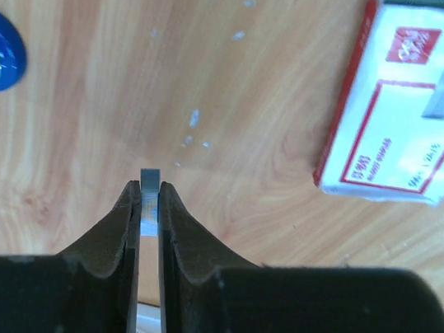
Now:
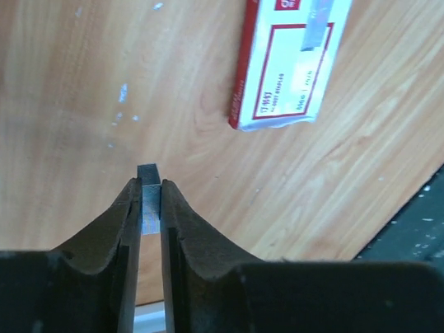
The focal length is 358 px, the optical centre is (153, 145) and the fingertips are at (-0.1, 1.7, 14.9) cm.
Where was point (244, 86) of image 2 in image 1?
[332, 143]
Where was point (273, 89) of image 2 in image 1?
[374, 154]
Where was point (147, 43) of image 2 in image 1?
[223, 72]
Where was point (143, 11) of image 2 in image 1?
[221, 39]
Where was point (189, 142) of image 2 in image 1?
[265, 183]
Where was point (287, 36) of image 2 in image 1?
[403, 96]
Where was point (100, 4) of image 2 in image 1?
[176, 27]
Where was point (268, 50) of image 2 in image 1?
[371, 108]
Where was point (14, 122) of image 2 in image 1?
[92, 123]
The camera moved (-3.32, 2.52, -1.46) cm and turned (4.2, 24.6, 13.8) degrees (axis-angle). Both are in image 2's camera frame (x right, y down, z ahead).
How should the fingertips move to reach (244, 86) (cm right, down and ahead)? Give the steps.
Match in image 1: (332, 143)
Lens distortion: small
With the camera's turn undone = (332, 143) rotated by (-4.2, -24.6, -13.8) degrees = (165, 147)
Disparity in x = 165 - 244 = -79 px
Pixels from centre = 165 - 153 = 12 px
Depth = (focal length * move right - pixels from centre * move ahead) / disparity = (358 * (-3.32) - 12 * (-1.46)) / (-79) = (-1188.56 - (-17.52)) / (-79) = -1171.04 / (-79) = 14.8 cm
Right of the camera = (x - centre x) * depth / focal length = (244 - 153) * 14.8 / 358 = 3.8 cm
Down from the camera = (y - centre y) * depth / focal length = (86 - 145) * 14.8 / 358 = -2.4 cm
From the fingertips = (right, down, depth) - fingertips = (3.8, -2.4, 14.8) - (-0.1, 1.7, 14.9) = (3.9, -4.1, -0.1) cm
Between the fingers? no
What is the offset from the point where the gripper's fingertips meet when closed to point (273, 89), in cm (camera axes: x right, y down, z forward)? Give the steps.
Match in image 1: (374, 154)
Lens distortion: small
With the camera's turn undone = (374, 154) rotated by (-4.2, -24.6, -13.8) degrees = (198, 149)
Disparity in x = 198 - 273 = -75 px
Pixels from centre = 198 - 153 = 45 px
Depth = (focal length * move right - pixels from centre * move ahead) / disparity = (358 * (-3.32) - 45 * (-1.46)) / (-75) = (-1188.56 - (-65.7)) / (-75) = -1122.86 / (-75) = 15.0 cm
Right of the camera = (x - centre x) * depth / focal length = (273 - 153) * 15.0 / 358 = 5.0 cm
Down from the camera = (y - centre y) * depth / focal length = (89 - 145) * 15.0 / 358 = -2.3 cm
From the fingertips = (right, down, depth) - fingertips = (5.0, -2.3, 15.0) - (-0.1, 1.7, 14.9) = (5.1, -4.0, 0.1) cm
Between the fingers? no
